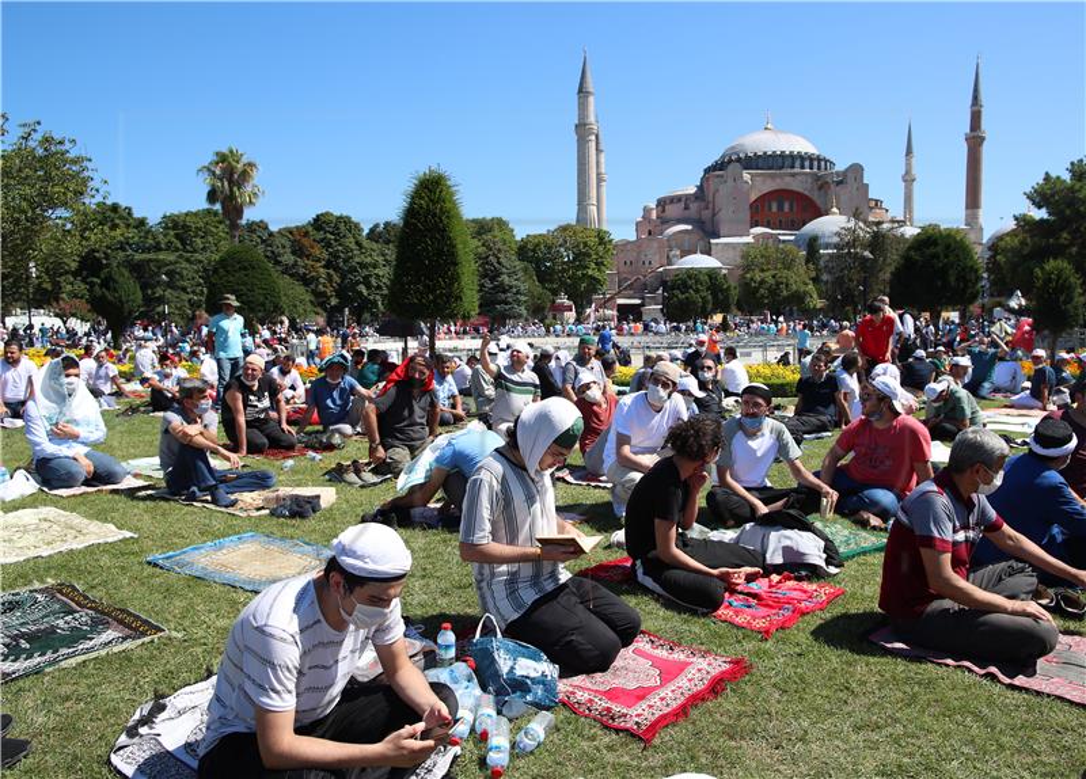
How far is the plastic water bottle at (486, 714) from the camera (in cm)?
328.9
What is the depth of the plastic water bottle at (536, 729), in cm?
322.7
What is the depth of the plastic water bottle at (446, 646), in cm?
361.3
